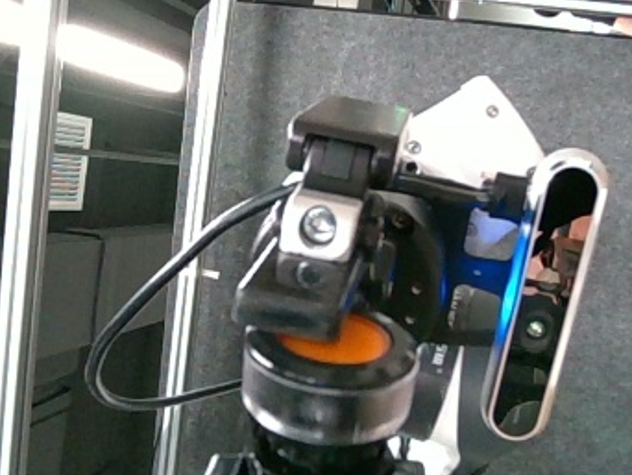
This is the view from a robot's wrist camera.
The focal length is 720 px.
The distance between the lens and the spot at pixel (x=363, y=34) is 148.8 cm.
Ranking the spot at pixel (x=400, y=268) and the spot at pixel (x=296, y=453) by depth, the farther comes out as the spot at pixel (x=400, y=268).
Checking the spot at pixel (x=544, y=45) against the spot at pixel (x=527, y=230), the one with less depth is the spot at pixel (x=527, y=230).
